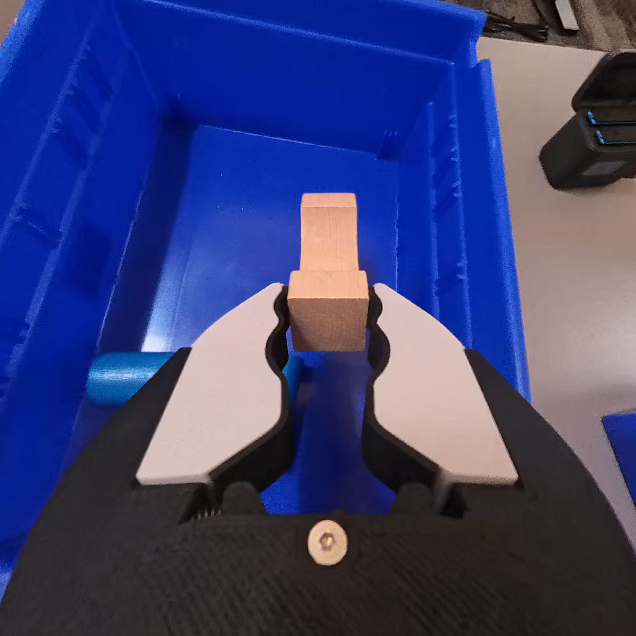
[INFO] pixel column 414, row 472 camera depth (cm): 6.7
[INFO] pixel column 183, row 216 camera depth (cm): 23.4
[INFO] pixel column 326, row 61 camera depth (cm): 20.3
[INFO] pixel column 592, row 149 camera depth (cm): 26.8
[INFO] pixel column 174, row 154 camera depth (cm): 24.5
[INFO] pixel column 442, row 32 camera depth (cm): 18.4
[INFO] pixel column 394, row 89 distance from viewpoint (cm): 21.8
